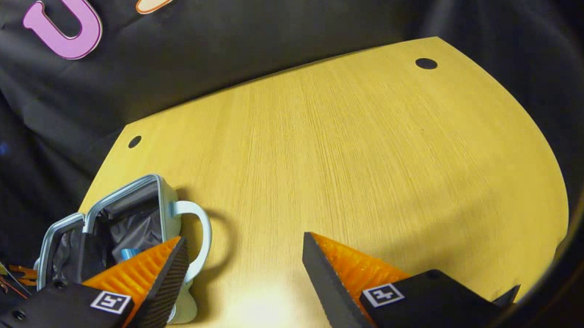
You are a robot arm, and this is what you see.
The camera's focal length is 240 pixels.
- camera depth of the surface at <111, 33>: 39.1 cm
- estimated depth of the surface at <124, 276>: 8.3 cm
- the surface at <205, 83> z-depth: 59.5 cm
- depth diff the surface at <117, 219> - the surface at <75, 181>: -31.5 cm
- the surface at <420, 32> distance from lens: 55.6 cm
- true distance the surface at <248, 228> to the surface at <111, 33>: 63.7 cm
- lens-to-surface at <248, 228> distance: 34.9 cm
